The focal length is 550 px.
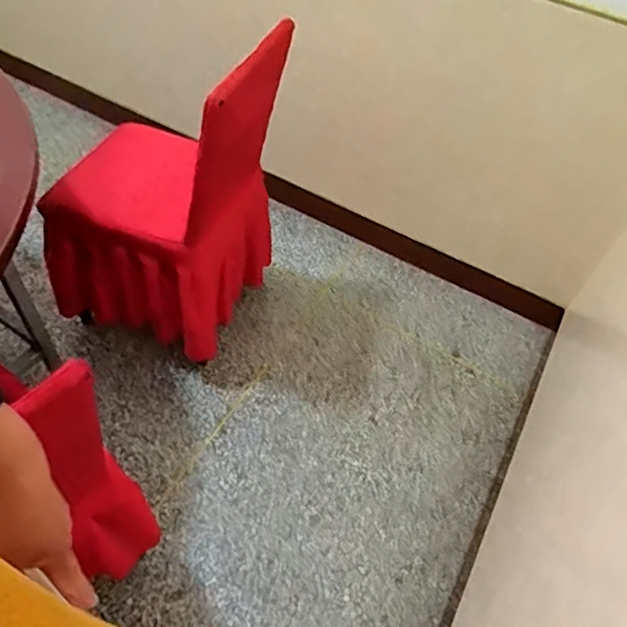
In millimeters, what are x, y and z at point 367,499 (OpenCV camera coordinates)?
(140, 481, 1421)

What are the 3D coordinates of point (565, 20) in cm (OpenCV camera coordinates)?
(66.8, -77.7, 145.3)

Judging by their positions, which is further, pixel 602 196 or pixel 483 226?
pixel 483 226

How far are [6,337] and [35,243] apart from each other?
1.302 feet

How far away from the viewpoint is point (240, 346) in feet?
5.547

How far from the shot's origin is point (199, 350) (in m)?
1.470

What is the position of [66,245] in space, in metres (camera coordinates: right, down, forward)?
(-0.618, -0.171, 1.374)

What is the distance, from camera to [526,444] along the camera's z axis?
136.2cm

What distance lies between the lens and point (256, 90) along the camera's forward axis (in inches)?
46.15

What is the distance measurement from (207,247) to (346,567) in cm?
82.9

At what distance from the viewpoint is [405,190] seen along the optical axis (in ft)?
6.408

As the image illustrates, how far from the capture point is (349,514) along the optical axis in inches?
54.78

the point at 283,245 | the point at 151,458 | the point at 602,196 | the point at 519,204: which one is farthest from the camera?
the point at 283,245

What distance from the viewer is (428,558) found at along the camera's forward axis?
1.336 m

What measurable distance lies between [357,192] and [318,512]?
45.21 inches

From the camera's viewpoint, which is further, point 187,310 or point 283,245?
point 283,245

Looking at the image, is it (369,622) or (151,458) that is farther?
(151,458)

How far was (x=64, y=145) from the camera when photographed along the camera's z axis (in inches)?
90.99

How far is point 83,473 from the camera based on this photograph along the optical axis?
85.7 cm

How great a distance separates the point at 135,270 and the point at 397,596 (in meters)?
1.050

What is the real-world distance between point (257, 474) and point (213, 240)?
2.002 ft

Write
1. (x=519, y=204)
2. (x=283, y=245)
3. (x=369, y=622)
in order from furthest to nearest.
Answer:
(x=283, y=245), (x=519, y=204), (x=369, y=622)

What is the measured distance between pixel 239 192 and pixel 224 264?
0.191 m
